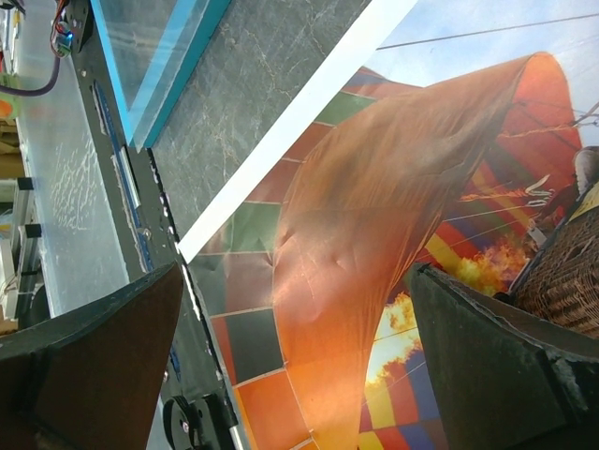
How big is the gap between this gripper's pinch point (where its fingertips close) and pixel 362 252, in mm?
38

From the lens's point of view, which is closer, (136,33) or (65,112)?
(136,33)

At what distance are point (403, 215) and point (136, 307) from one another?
101mm

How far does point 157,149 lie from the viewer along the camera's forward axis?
340mm

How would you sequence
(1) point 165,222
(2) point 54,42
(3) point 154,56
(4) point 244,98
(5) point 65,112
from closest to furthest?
(4) point 244,98, (3) point 154,56, (1) point 165,222, (2) point 54,42, (5) point 65,112

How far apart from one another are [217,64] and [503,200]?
7.87 inches

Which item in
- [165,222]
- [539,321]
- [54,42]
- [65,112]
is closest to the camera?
[539,321]

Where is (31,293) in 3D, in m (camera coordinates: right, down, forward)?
(-0.582, 0.149, 0.870)

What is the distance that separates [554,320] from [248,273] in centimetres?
16.0

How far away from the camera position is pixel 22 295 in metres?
0.880

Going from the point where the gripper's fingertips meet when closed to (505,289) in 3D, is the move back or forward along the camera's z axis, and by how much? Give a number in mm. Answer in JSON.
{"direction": "back", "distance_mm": 19}

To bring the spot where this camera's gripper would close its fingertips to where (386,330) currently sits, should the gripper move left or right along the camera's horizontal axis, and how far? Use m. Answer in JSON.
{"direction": "right", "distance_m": 0.038}

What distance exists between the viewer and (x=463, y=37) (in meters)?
0.135

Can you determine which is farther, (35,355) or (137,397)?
(137,397)

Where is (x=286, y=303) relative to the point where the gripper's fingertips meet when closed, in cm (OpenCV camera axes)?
(-0.5, 2.4, 6.6)

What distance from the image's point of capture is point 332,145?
0.182 m

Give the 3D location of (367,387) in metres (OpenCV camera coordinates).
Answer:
(0.030, 0.072, 0.178)

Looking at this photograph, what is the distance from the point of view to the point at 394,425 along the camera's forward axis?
0.168m

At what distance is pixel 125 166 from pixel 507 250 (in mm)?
360

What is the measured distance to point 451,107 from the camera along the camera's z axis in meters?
0.140

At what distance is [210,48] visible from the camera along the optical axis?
26.5 cm

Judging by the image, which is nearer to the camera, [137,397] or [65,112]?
[137,397]

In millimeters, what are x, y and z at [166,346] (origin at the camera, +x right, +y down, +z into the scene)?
(-43, 39, 131)

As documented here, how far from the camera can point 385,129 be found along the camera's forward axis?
6.34 inches

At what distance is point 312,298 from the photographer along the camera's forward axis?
20.1cm

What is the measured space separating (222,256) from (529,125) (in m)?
0.189

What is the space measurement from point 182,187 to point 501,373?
0.881ft
